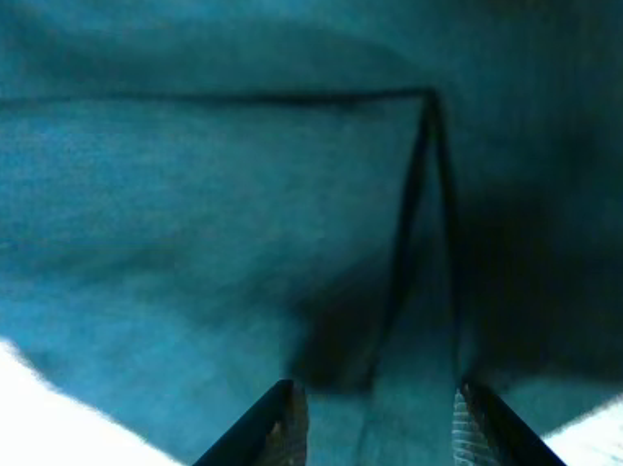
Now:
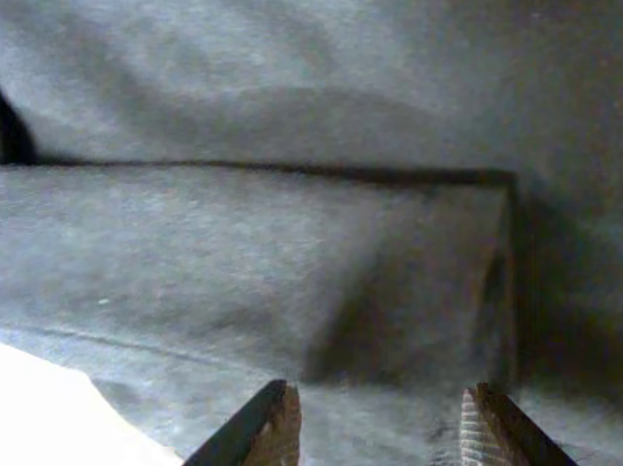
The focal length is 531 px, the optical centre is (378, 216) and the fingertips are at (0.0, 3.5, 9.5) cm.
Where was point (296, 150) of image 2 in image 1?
[202, 81]
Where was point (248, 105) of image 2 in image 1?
[149, 37]
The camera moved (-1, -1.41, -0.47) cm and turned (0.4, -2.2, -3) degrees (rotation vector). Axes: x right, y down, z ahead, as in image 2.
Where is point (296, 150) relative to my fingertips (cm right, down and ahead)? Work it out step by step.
Same point in image 1: (202, 81)
Lens distortion: small
With the camera's turn undone = (202, 81) rotated by (-0.4, 2.2, 3) degrees = (232, 78)
Disparity in y = 78 - 150 = -72 px
Pixels from centre = 78 - 216 = -138 px
Depth = (focal length * move down - pixels from centre * move ahead) / disparity = (531 * (-1.41) - (-138) * (-0.47)) / (-72) = (-748.71 - 64.86) / (-72) = -813.57 / (-72) = 11.3 cm
Right of the camera = (x - centre x) * depth / focal length = (296 - 378) * 11.3 / 531 = -1.7 cm
Down from the camera = (y - centre y) * depth / focal length = (150 - 216) * 11.3 / 531 = -1.4 cm
From the fingertips = (right, down, depth) - fingertips = (-1.7, -1.4, 11.3) - (0.0, 3.5, 9.5) = (-1.7, -4.9, 1.8) cm
Between the fingers? no
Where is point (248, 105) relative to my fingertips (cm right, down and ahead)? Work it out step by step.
Same point in image 1: (149, 37)
Lens distortion: small
With the camera's turn undone = (149, 37) rotated by (-0.4, 2.2, 3) degrees = (183, 33)
Disparity in y = 33 - 105 = -72 px
Pixels from centre = 33 - 216 = -183 px
Depth = (focal length * move down - pixels from centre * move ahead) / disparity = (531 * (-1.41) - (-183) * (-0.47)) / (-72) = (-748.71 - 86.01) / (-72) = -834.72 / (-72) = 11.6 cm
Right of the camera = (x - centre x) * depth / focal length = (248 - 378) * 11.6 / 531 = -2.8 cm
Down from the camera = (y - centre y) * depth / focal length = (105 - 216) * 11.6 / 531 = -2.4 cm
From the fingertips = (right, down, depth) - fingertips = (-2.8, -2.4, 11.6) - (0.0, 3.5, 9.5) = (-2.8, -5.9, 2.1) cm
Between the fingers? no
